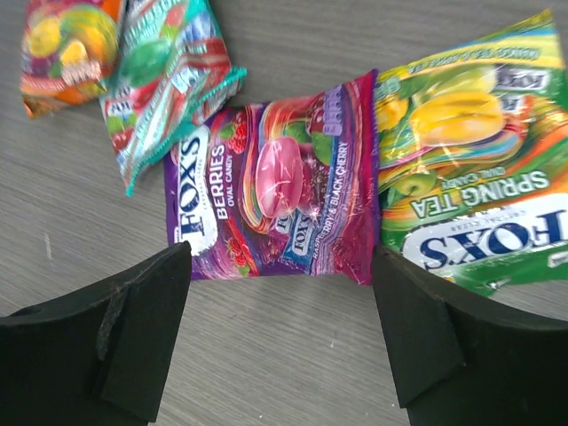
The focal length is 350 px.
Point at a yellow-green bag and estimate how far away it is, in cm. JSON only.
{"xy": [470, 151], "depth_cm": 19.8}
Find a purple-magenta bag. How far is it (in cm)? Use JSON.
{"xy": [275, 182], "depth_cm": 22.3}
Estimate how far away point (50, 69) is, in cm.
26.9
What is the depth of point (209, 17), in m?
0.253
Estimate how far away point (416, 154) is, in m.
0.210
